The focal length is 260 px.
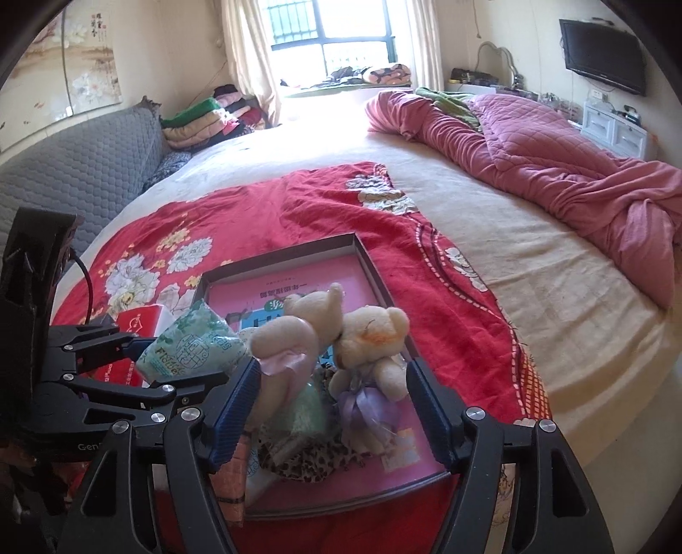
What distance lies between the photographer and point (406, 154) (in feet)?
2.29

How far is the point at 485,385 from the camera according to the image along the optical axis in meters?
0.20

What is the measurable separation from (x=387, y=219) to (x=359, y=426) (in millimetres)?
311

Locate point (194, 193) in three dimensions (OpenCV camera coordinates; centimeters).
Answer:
(-47.0, -32.8, 74.1)

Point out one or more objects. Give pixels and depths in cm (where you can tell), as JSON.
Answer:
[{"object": "leopard-print cloth", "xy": [307, 460], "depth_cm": 15.3}, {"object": "crumpled pink quilt", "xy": [554, 162]}]

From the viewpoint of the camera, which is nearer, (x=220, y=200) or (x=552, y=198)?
(x=552, y=198)

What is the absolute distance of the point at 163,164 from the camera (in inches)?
49.76

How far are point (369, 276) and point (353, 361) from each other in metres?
0.17

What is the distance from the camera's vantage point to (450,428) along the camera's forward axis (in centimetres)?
7.0

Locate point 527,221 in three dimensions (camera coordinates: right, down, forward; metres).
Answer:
(0.349, -0.128, 0.375)

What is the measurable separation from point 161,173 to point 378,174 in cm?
129.0

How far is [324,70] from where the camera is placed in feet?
8.18

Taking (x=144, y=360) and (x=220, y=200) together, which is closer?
(x=144, y=360)

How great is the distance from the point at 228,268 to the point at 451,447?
1.124ft

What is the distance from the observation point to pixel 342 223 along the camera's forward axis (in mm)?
412

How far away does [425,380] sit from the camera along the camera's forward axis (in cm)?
9.6

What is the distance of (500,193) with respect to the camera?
468mm

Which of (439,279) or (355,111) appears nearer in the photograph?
(439,279)
